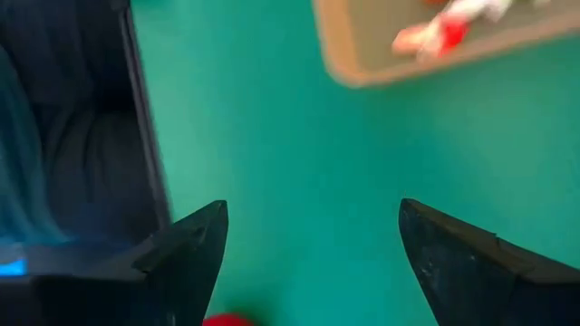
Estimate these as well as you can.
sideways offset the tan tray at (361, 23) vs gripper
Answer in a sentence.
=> Laterally, the tan tray lies away from the gripper tips by 4.3 cm right.
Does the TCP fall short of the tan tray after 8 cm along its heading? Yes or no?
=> yes
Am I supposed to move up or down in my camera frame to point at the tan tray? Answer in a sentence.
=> Going by the hand-eye camera, the hand must shift toward the tan tray up.
